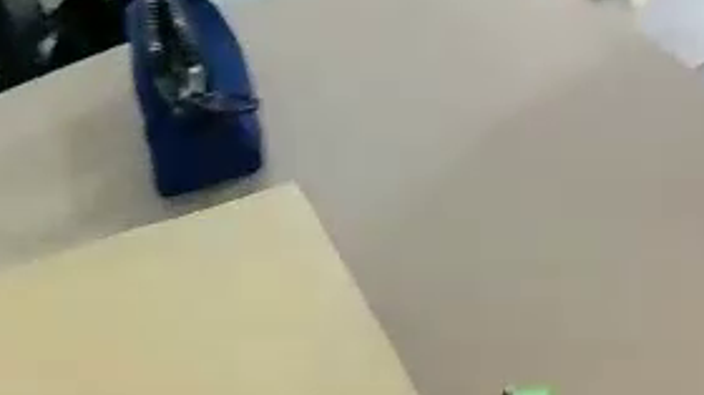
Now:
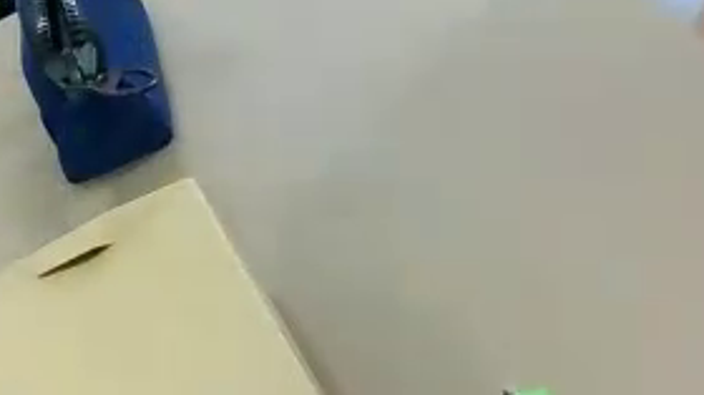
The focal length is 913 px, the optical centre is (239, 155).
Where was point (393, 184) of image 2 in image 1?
[466, 222]
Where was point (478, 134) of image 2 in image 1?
[548, 186]
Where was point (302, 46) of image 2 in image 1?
[389, 99]
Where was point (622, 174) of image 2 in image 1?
[677, 230]
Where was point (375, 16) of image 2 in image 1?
[459, 80]
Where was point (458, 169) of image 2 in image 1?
[527, 214]
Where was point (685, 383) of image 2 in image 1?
out of view
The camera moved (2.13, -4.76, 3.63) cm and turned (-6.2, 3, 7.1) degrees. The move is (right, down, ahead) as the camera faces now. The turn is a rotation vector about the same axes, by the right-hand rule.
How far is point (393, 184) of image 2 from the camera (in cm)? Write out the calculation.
Match in image 1: (466, 222)
Lens distortion: small
With the camera's turn undone = (466, 222) rotated by (6.2, -3, -7.1) degrees = (416, 98)
Disparity in y = 98 - 184 = -86 px
Pixels from centre = 98 - 155 = -57 px
Depth = (focal length · move down - pixels from centre · move ahead) / disparity = (913 · (-4.76) - (-57) · 3.63) / (-86) = (-4345.88 - (-206.91)) / (-86) = -4138.97 / (-86) = 48.1 cm
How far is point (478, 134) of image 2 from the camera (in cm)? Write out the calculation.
Match in image 1: (548, 186)
Lens distortion: too large to triangulate
Depth by eye ≈ 48.3 cm
